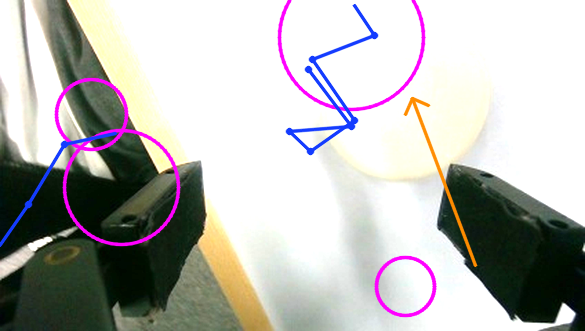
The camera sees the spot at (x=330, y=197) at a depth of 16.9cm.
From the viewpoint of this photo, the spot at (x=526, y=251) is 6.3cm away.
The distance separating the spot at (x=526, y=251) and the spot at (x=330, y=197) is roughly 11.0cm.
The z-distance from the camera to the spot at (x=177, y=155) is 18.6cm.
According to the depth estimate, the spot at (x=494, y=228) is 7.2cm from the camera.
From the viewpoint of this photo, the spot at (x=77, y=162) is 24.4cm away.
